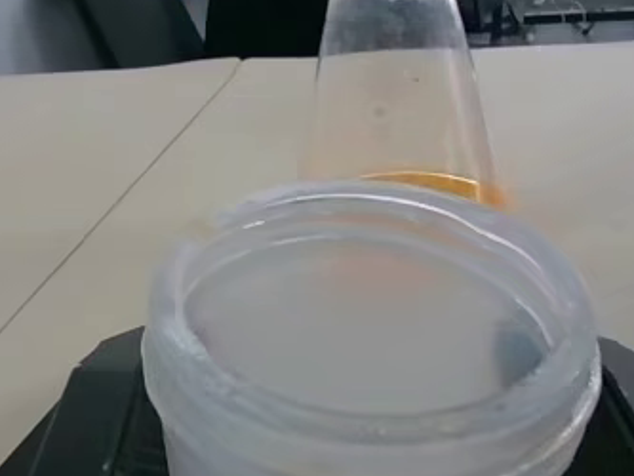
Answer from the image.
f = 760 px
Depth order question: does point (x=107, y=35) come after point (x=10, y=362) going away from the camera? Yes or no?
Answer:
Yes
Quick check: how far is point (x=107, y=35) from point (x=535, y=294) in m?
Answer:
0.952
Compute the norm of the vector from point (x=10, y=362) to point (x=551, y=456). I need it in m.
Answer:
0.285
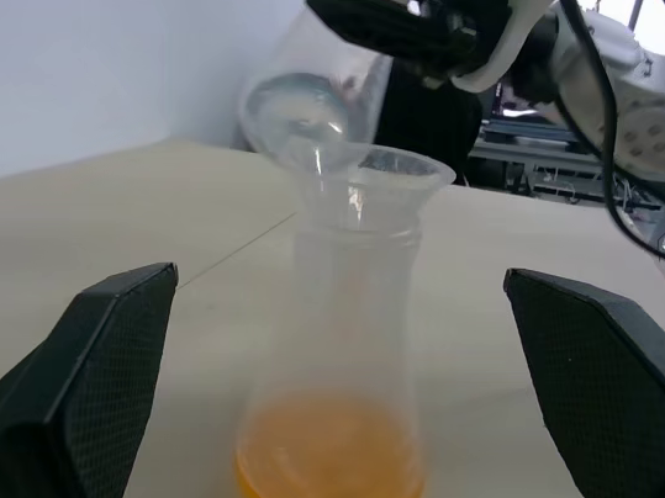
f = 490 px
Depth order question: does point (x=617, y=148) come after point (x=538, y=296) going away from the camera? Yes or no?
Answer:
Yes
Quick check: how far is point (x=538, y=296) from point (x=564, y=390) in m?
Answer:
0.018
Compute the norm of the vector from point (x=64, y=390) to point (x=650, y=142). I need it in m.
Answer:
0.313
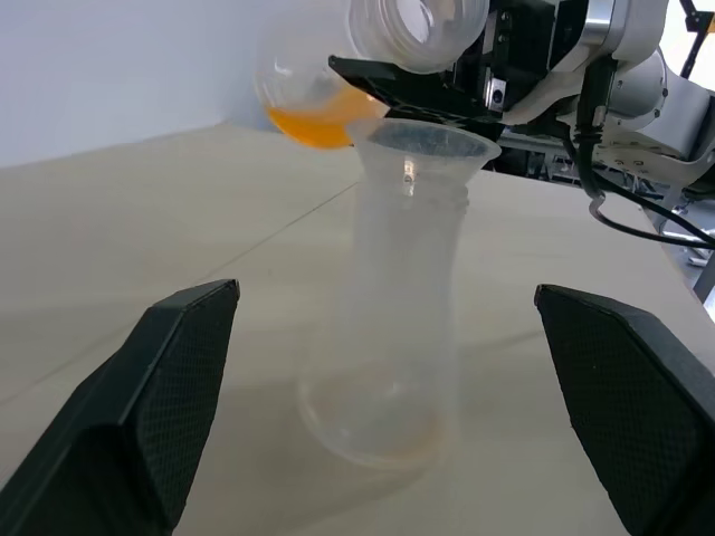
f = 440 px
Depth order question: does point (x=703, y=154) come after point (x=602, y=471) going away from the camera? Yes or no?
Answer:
Yes
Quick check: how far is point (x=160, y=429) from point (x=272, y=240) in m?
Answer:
0.369
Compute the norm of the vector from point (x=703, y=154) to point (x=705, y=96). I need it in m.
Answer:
0.036
